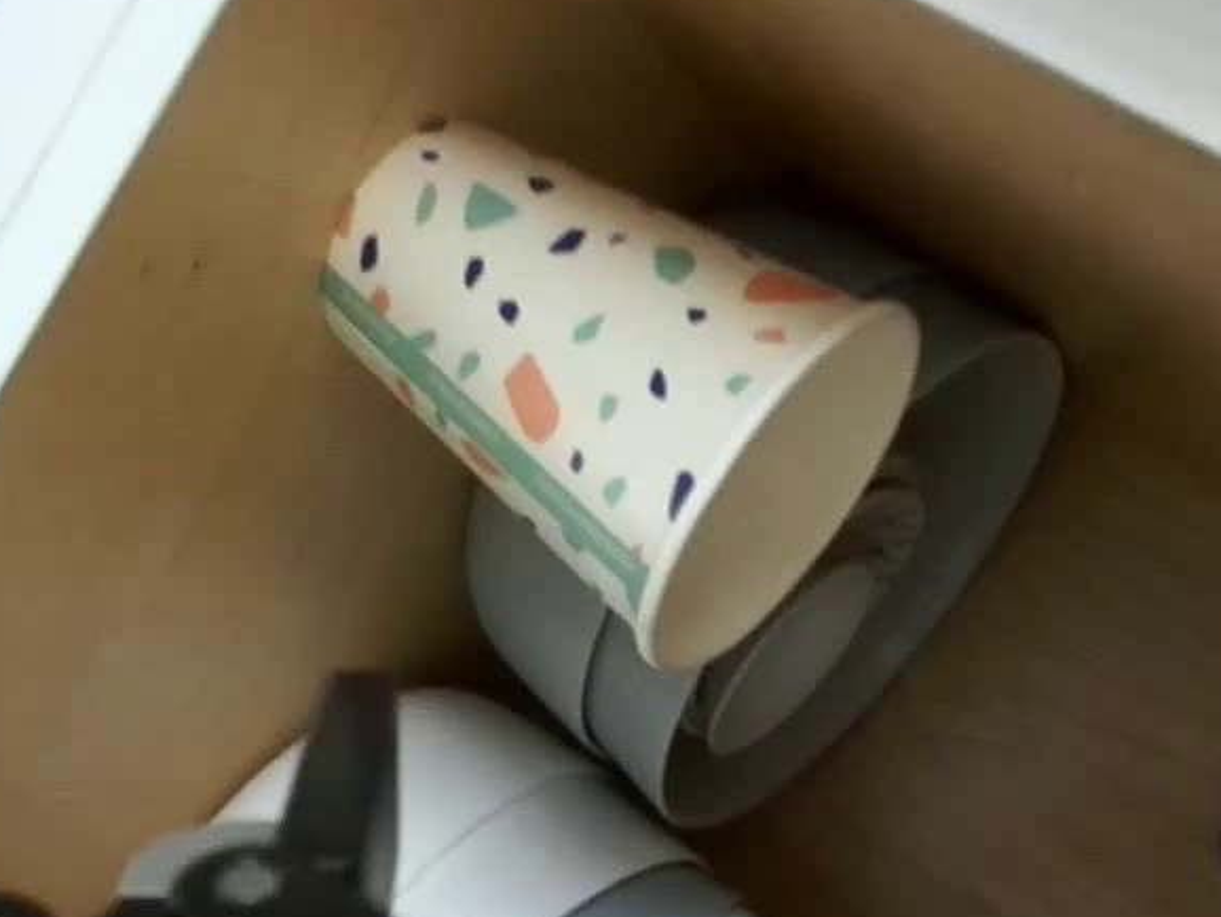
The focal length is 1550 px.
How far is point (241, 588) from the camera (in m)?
0.401
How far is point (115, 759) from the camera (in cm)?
40.3
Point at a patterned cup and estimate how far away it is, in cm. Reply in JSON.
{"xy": [647, 377], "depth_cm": 29.6}
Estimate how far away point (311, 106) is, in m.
0.315
